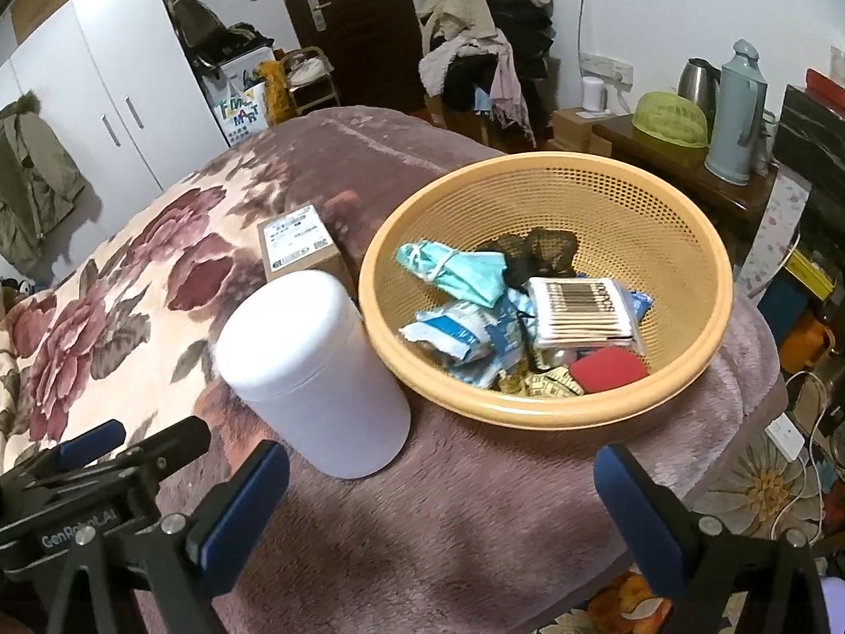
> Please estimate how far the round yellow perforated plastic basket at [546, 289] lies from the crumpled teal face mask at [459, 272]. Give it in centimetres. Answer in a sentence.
The distance from the round yellow perforated plastic basket at [546, 289] to the crumpled teal face mask at [459, 272] is 6.9 centimetres.
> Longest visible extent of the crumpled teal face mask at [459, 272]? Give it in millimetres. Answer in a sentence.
Judging from the image, the crumpled teal face mask at [459, 272] is about 88 millimetres long.
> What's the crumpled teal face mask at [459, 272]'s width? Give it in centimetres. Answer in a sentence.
The real width of the crumpled teal face mask at [459, 272] is roughly 3.7 centimetres.
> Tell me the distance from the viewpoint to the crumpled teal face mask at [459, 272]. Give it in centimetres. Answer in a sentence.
The crumpled teal face mask at [459, 272] is at a depth of 27.9 centimetres.
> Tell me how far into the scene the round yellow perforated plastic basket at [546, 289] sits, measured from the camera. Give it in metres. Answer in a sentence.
From the viewpoint of this photo, the round yellow perforated plastic basket at [546, 289] is 0.275 metres away.
